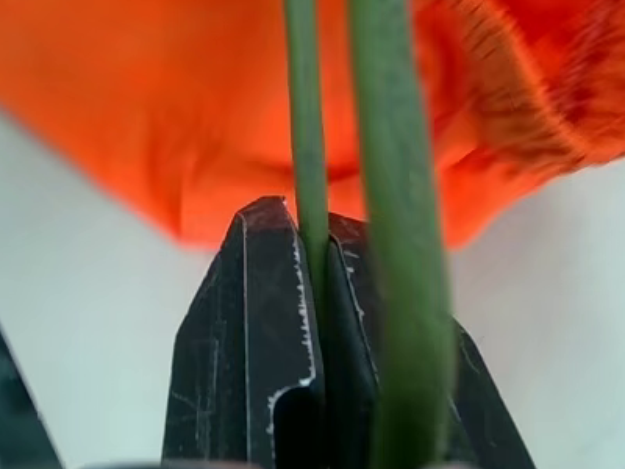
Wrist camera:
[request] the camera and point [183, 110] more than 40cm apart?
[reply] No
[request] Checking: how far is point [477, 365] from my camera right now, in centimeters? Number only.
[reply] 6.4
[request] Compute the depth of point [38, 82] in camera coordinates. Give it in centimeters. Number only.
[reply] 22.9
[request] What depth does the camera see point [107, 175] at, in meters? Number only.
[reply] 0.218
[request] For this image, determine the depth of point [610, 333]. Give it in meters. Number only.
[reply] 0.228
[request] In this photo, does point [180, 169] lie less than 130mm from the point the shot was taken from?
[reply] No
